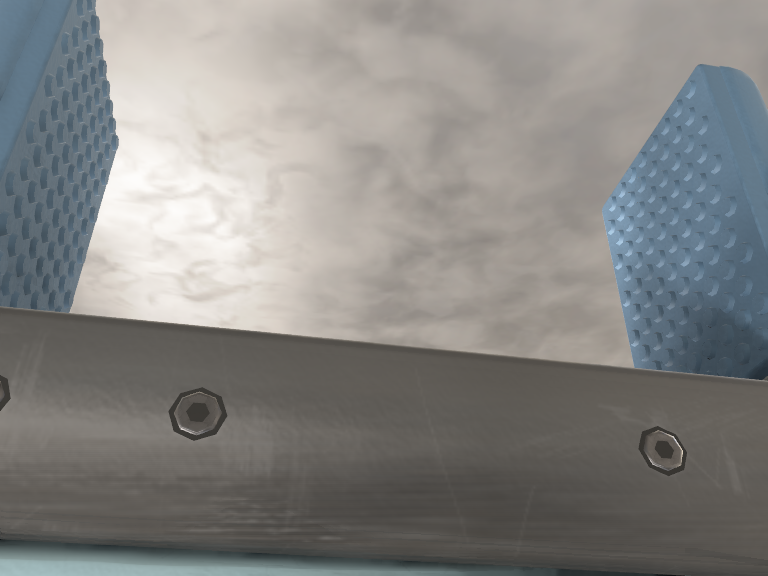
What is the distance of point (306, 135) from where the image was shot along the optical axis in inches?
14.19

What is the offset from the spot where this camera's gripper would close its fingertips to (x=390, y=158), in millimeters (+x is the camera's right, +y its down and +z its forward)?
(2, -34, 246)

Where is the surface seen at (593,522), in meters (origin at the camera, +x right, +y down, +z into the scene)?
(0.018, 0.021, 0.064)

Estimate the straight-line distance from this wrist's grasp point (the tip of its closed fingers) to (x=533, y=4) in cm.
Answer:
20.0

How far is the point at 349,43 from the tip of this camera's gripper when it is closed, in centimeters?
20.2

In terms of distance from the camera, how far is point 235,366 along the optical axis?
0.066 meters

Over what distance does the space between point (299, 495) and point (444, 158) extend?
32.6 cm

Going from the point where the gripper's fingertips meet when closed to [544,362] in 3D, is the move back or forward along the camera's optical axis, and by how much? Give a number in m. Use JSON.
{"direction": "back", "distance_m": 0.055}

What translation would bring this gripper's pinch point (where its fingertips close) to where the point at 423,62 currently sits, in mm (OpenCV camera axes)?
(17, -68, 196)

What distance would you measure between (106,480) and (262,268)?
0.401 metres

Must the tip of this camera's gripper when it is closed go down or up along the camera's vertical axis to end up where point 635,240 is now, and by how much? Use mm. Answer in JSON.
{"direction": "down", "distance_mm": 23}

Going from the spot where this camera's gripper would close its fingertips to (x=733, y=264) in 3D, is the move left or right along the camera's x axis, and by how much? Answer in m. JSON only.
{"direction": "right", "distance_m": 0.049}

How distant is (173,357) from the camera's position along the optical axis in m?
0.065

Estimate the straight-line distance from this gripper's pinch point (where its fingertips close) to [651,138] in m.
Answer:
0.047

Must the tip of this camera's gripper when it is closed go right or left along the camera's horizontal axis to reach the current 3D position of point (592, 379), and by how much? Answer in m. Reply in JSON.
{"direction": "right", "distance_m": 0.020}

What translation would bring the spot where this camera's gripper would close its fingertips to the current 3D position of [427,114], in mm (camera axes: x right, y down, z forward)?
(20, -51, 221)

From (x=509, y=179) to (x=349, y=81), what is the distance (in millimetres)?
105

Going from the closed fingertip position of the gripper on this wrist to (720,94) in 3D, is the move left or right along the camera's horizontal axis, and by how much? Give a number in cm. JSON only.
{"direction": "right", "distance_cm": 5.2}

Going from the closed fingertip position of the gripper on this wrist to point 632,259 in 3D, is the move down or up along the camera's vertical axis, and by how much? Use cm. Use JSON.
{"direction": "down", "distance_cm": 2.7}

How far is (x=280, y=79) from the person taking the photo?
0.332 meters
